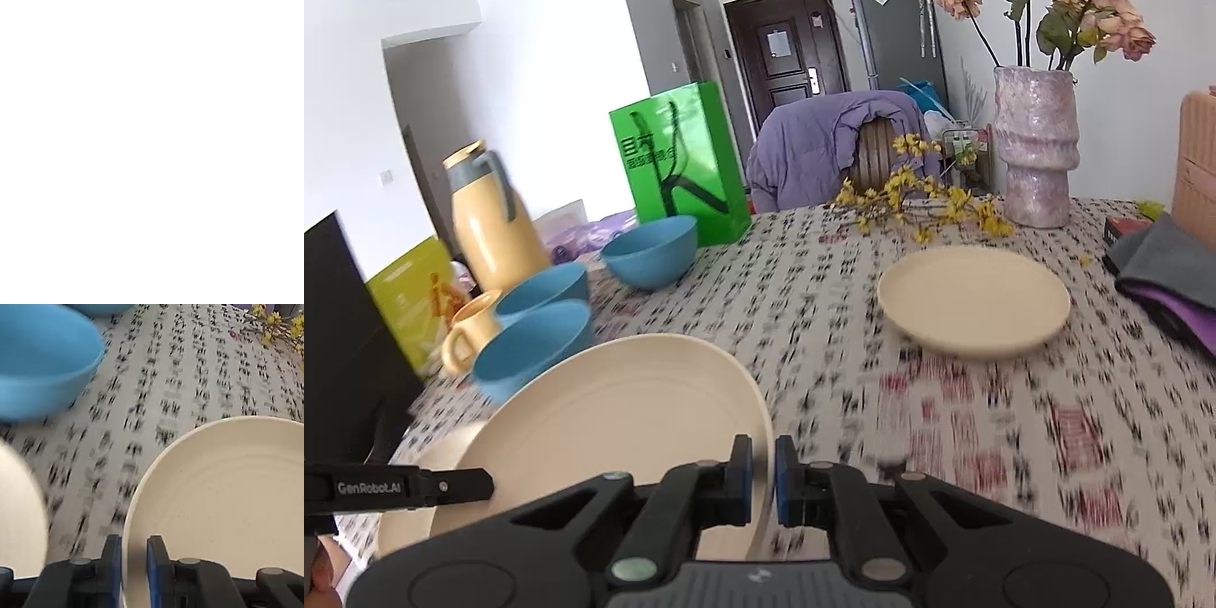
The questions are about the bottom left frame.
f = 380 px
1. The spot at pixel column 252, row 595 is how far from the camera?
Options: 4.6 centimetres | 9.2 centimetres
9.2 centimetres
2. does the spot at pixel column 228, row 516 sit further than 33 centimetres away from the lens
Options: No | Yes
No
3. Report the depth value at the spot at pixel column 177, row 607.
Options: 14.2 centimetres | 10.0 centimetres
10.0 centimetres
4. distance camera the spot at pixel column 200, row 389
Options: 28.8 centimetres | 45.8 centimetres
45.8 centimetres
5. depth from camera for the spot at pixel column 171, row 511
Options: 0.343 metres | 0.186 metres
0.186 metres
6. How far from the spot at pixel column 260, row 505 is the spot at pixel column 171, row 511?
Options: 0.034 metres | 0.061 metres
0.061 metres
